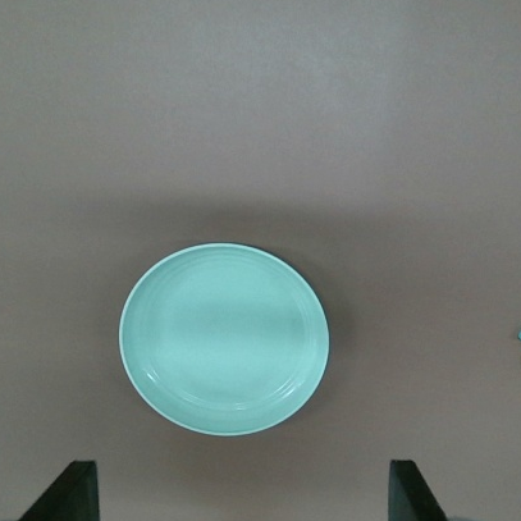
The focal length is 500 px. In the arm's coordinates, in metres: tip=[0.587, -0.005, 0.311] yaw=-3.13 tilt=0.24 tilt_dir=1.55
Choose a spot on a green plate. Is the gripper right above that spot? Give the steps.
Green plate: pixel (225, 334)
Going straight down, the gripper lands at: (267, 241)
Error right in the image ≈ -0.043 m
Error up in the image ≈ -0.092 m
Image right, in the arm's axes = (cos(yaw), sin(yaw)) = (cos(-3.13), sin(-3.13)) = (-1.000, -0.012)
Image up, in the arm's axes = (-sin(yaw), cos(yaw)) = (0.012, -1.000)
Move = error right × image right + error up × image up = -0.043 × (-1.000, -0.012) + (-0.092) × (0.012, -1.000) = (0.042, 0.093) m
Goal = tip + move = (0.587, -0.005) + (0.042, 0.093) = (0.629, 0.088) m
Length of the move = √(0.042² + 0.093²) = 0.102 m
Lined up (within 0.02 m)? 0.102 ≥ 0.02, so no
